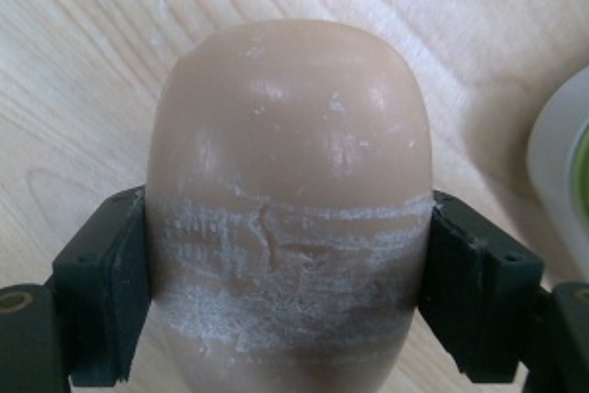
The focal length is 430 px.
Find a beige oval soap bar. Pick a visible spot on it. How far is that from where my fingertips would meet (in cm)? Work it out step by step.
Where the fingertips would meet: at (287, 237), depth: about 11.2 cm
Beige oval soap bar: at (287, 189), depth: about 7.1 cm
Forward = object depth - fingertip depth = 7.1 - 11.2 = -4.1 cm
Right of the fingertips: about -0.3 cm
Down from the fingertips: about -1.1 cm
Total distance = sqrt(forward^2 + right^2 + down^2) = sqrt((-4.1)^2 + (-0.3)^2 + (-1.1)^2) = 4.3 cm
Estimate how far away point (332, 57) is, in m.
0.069
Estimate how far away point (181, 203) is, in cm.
7.6
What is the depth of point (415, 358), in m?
0.157
